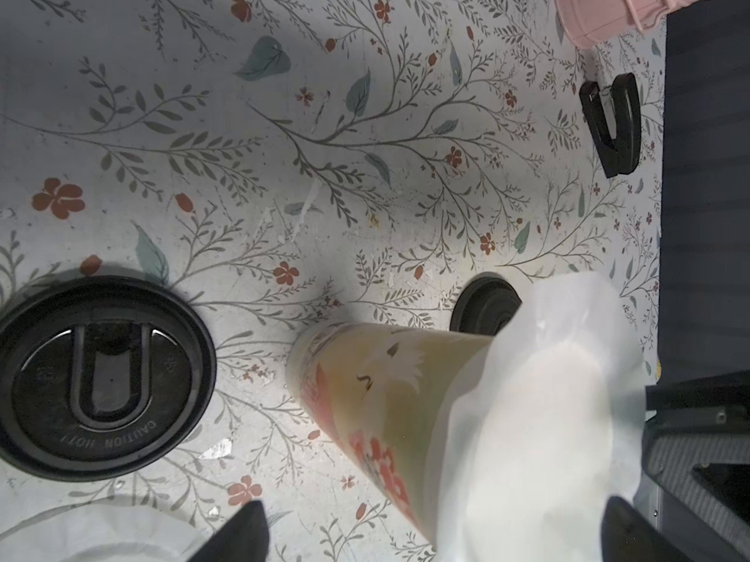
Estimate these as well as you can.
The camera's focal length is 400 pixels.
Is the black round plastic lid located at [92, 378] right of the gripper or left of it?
Left.
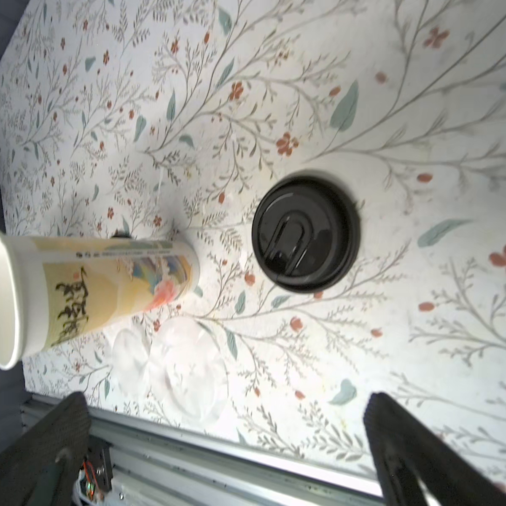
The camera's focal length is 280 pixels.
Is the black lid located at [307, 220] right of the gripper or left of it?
Right.
